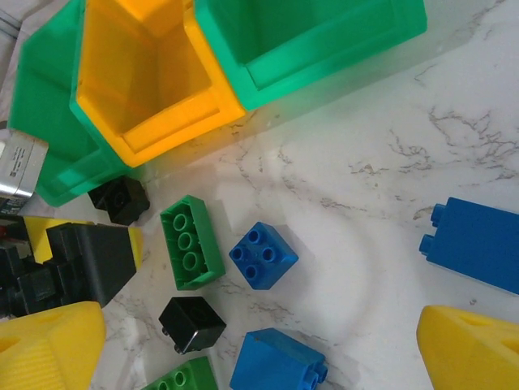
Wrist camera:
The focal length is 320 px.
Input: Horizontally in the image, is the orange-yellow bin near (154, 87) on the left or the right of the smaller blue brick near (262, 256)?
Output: Left
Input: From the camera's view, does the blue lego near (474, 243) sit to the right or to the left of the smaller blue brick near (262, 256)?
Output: Right
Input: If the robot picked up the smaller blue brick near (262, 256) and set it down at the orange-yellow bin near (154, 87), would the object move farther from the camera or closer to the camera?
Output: Farther
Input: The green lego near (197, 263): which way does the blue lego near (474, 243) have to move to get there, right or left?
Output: Left
